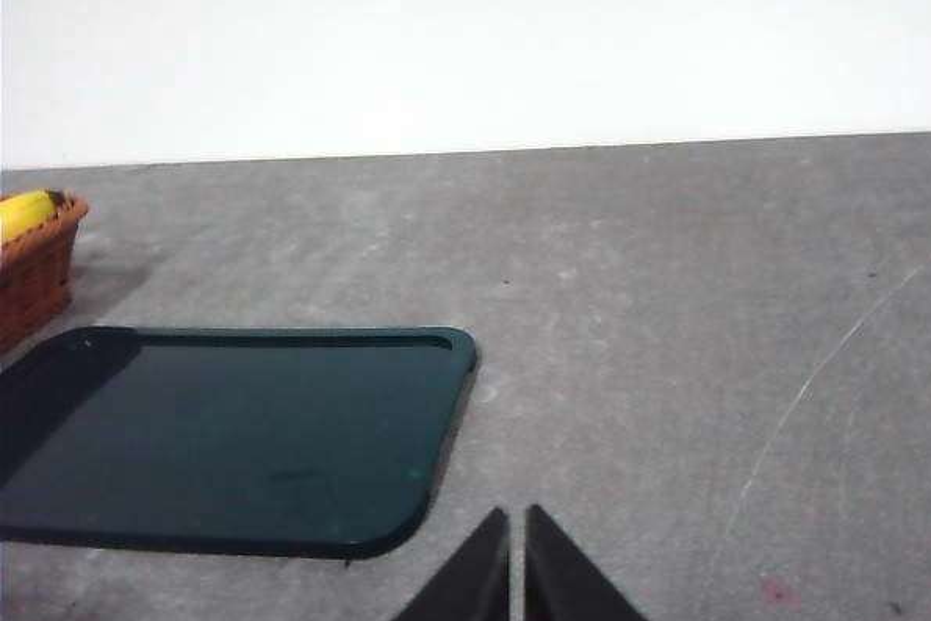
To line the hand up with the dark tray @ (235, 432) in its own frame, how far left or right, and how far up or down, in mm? 135 to the left; 85 down
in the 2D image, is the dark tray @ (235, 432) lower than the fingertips no
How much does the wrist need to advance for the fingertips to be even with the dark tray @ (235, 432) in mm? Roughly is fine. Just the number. 204
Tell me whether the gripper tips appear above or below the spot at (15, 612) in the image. above
